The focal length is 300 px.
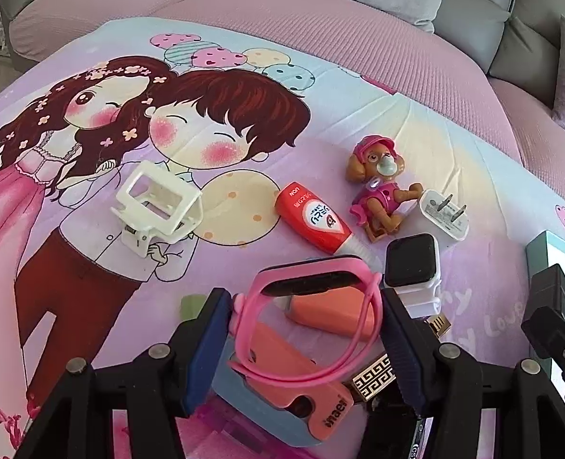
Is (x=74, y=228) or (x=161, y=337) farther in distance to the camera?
(x=74, y=228)

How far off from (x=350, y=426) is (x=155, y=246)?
157 mm

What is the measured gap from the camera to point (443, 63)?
0.46 meters

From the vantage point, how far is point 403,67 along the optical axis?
39.4 cm

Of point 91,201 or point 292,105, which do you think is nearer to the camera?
point 91,201

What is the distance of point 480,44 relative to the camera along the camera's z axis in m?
0.61

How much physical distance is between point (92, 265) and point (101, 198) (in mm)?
53

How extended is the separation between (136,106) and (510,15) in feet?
3.57

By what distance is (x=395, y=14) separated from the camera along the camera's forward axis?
0.56 metres

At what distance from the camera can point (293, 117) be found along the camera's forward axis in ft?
0.83

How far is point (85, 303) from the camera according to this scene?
5.69 inches

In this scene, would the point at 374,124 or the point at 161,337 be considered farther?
the point at 374,124

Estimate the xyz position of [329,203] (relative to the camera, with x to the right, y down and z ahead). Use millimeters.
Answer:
(34, -19, 211)

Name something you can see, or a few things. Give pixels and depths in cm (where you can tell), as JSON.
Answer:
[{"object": "pink watch band", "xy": [254, 335]}, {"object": "white clip", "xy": [156, 200], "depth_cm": 17.1}, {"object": "adapter", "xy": [442, 217], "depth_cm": 17.9}]

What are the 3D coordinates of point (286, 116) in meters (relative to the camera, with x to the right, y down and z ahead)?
(0.002, -0.102, 0.252)

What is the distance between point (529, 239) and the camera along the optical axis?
23.3cm

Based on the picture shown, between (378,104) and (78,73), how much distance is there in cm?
35.0

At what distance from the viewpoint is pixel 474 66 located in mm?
567
